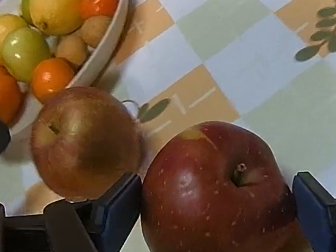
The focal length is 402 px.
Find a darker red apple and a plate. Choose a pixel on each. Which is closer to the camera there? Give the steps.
Darker red apple: at (217, 207), depth ≈ 11.6 cm
Plate: at (112, 29), depth ≈ 28.8 cm
Comparison: 11.6 < 28.8
Closer: darker red apple
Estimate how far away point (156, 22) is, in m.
0.313
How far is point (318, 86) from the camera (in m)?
0.207
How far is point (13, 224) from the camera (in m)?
0.085
